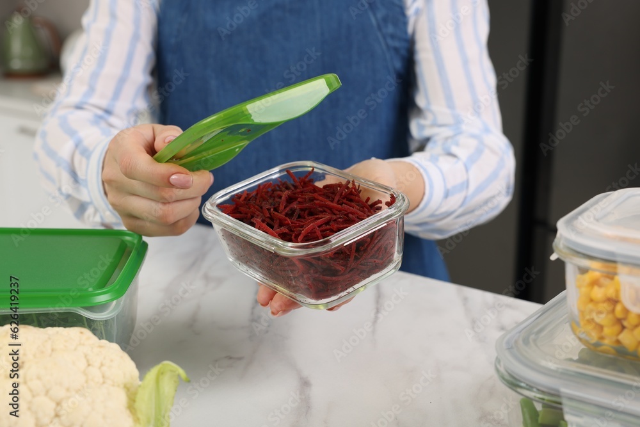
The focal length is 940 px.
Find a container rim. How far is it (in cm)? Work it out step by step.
Pixel: (313, 245)
Edge pixels: (202, 212), (406, 210)
Apparent span = √((406 - 202)² + (212 - 210)²) = 204 px
True span ≈ 15.5 cm
Distance = focal length · true span / apparent span = 940 · 15.5 / 204 = 71.4 cm
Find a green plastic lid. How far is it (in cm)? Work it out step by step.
Pixel: (243, 124)
Edge pixels: (157, 161), (339, 79)
Apparent span = √((339 - 157)² + (161 - 79)²) = 200 px
True span ≈ 14.8 cm
Distance = focal length · true span / apparent span = 940 · 14.8 / 200 = 69.6 cm
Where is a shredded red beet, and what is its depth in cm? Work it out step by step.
Pixel: (312, 225)
Edge pixels: (218, 206), (395, 253)
Apparent span = √((395 - 218)² + (253 - 206)²) = 183 px
True span ≈ 14.2 cm
Distance = focal length · true span / apparent span = 940 · 14.2 / 183 = 72.9 cm
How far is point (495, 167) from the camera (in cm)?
100.6
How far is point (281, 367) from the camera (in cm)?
75.5
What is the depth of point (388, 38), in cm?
102.3
